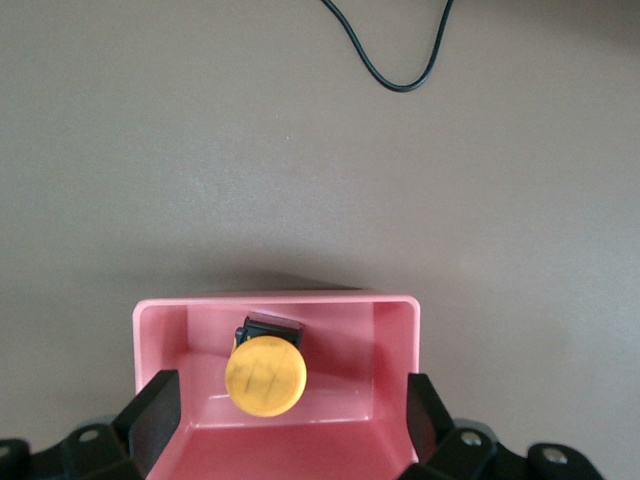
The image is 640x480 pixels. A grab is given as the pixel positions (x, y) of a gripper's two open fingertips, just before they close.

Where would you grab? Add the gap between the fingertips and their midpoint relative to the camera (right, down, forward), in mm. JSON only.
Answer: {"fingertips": [[213, 355], [321, 363]], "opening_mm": 59, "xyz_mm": [-30, 65, 213]}

